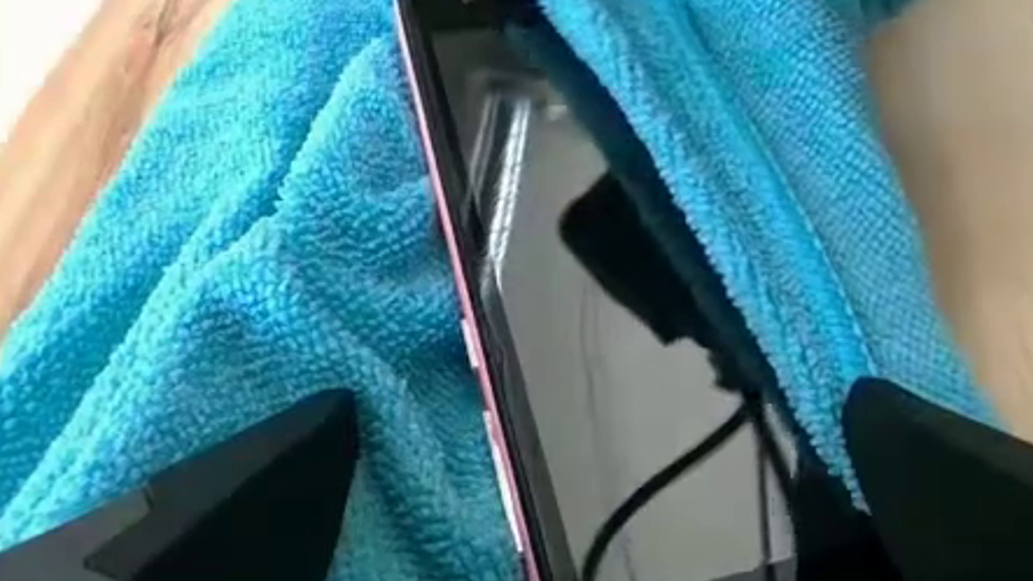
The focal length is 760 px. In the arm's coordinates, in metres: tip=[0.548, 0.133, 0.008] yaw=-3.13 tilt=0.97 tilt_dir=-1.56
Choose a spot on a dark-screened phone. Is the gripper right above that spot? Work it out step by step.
Dark-screened phone: at (647, 400)
Spot straight below the gripper: (605, 422)
Gap right in the picture ≈ 0.005 m
Gap up in the picture ≈ 0.001 m
Picture right, in the arm's axes = (cos(yaw), sin(yaw)) = (cos(-3.13), sin(-3.13)) = (-1.000, -0.012)
Picture up, in the arm's axes = (-sin(yaw), cos(yaw)) = (0.012, -1.000)
Move = gap right · picture right + gap up · picture up = 0.005 · (-1.000, -0.012) + 0.001 · (0.012, -1.000) = (-0.005, -0.001) m
Goal = tip + move = (0.548, 0.133) + (-0.005, -0.001) = (0.543, 0.132) m
Distance to move = √((-0.005)² + (-0.001)²) = 0.005 m
Lined up (within 0.02 m)? 0.005 < 0.02, so yes
